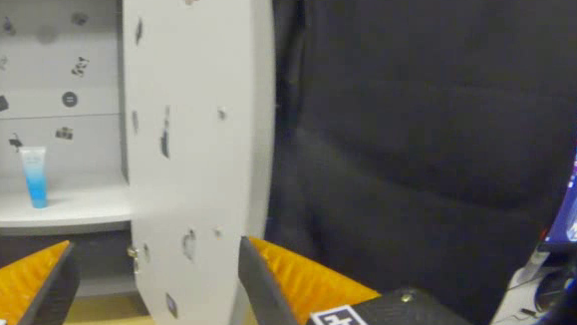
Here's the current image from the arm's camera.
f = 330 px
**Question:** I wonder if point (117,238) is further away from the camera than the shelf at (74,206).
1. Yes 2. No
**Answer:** 1

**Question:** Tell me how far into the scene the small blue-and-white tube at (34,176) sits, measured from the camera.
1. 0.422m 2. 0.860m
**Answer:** 1

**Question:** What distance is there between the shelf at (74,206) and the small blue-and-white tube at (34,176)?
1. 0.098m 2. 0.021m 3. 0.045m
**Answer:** 1

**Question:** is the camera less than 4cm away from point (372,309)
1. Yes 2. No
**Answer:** 2

